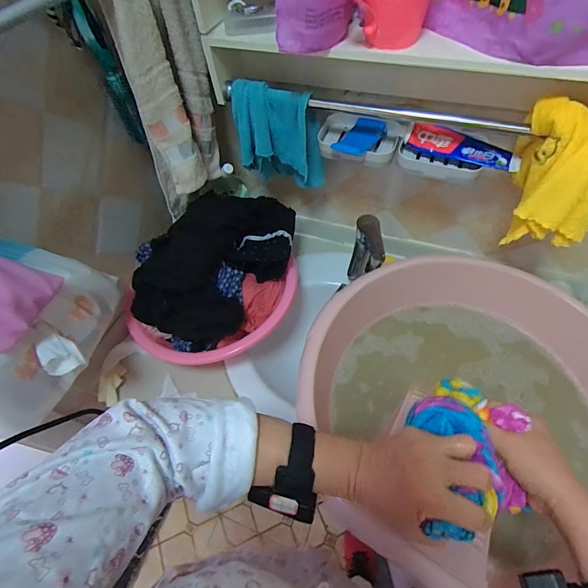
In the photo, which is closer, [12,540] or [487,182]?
[12,540]

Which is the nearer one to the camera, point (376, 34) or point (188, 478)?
point (188, 478)

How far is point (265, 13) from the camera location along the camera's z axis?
50.2cm

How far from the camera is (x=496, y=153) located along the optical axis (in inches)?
20.70

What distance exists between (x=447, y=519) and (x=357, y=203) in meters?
0.634

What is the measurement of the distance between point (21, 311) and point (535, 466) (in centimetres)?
57.6

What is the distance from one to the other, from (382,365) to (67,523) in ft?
1.554

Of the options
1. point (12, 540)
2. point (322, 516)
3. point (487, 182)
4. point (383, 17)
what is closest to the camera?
point (12, 540)

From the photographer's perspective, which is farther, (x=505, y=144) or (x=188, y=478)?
(x=505, y=144)

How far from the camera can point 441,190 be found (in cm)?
68.9

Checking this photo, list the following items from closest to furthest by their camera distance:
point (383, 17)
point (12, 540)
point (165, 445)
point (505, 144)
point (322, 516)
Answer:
1. point (12, 540)
2. point (165, 445)
3. point (383, 17)
4. point (505, 144)
5. point (322, 516)

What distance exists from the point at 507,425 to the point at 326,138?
49.9 centimetres

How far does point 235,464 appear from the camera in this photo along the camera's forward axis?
0.304 meters

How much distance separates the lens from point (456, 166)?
1.807 feet

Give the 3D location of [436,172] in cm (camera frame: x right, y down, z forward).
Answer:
(21.6, -18.4, 53.7)

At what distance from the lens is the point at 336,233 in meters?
0.883

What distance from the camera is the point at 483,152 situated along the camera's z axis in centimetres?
52.5

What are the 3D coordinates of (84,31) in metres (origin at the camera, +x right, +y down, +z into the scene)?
(-0.278, -0.348, 0.471)

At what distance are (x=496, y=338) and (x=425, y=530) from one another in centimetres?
41.3

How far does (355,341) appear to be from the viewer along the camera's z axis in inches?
24.90

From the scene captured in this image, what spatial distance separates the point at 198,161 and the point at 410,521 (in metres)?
0.559

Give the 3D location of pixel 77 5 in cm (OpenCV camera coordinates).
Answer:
(-27.7, -36.8, 45.4)

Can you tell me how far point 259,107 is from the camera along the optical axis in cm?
57.0
